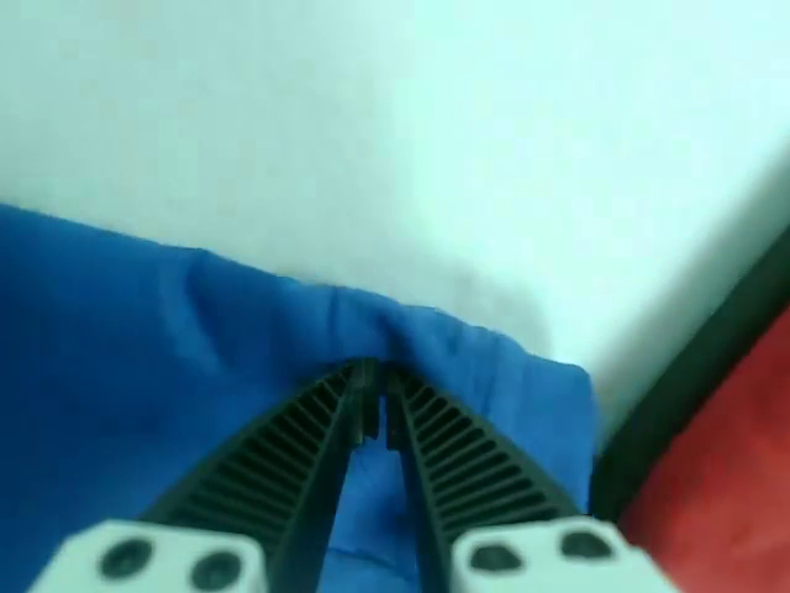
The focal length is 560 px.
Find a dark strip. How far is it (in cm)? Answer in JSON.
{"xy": [691, 395], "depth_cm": 13.4}
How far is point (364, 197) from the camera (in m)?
0.13
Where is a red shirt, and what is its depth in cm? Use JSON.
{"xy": [727, 494], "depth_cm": 11.6}
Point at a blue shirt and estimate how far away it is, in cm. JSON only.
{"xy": [122, 370], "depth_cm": 13.0}
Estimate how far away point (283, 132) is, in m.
0.13
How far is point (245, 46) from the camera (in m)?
0.13
